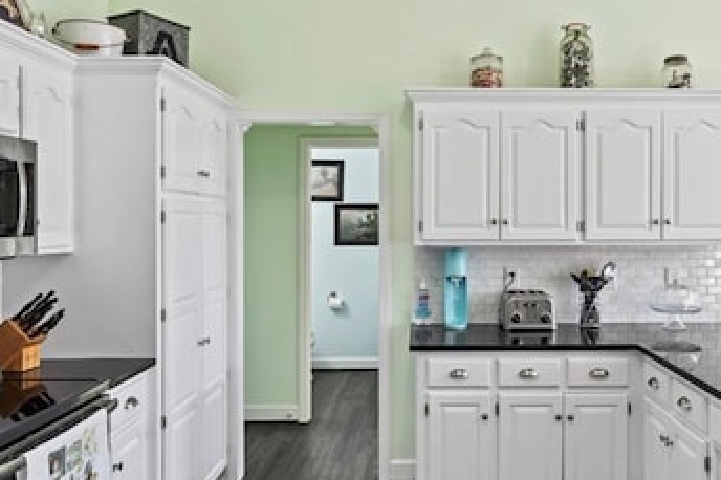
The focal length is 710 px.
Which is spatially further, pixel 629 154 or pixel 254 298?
pixel 254 298

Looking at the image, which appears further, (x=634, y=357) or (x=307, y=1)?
(x=307, y=1)

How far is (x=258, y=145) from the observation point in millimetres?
5483

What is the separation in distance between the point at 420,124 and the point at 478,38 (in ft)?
2.42

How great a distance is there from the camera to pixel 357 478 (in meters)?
4.26

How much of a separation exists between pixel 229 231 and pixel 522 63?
1.96 meters

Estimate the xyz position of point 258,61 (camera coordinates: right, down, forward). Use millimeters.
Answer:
(-573, -1032, 4196)

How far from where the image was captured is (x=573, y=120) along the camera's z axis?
3.68 m

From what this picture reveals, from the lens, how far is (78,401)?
2.50 meters

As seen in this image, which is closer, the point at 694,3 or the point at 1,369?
the point at 1,369

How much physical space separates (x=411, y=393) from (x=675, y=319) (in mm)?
1564

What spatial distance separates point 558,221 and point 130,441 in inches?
90.1

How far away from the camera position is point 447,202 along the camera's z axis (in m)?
3.76

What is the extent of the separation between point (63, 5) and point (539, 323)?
9.71 ft

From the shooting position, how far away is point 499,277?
4.05 m

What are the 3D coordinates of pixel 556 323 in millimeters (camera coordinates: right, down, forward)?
(1131, 481, 3991)

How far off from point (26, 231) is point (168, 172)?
70cm

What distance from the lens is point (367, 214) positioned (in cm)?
745

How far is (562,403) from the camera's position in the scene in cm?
338

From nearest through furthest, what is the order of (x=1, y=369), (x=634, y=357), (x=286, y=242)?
(x=1, y=369) < (x=634, y=357) < (x=286, y=242)

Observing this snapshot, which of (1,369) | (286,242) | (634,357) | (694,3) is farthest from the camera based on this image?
(286,242)

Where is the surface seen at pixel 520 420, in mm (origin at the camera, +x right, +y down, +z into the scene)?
(785, 875, 3397)

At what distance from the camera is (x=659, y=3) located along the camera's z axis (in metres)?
3.97
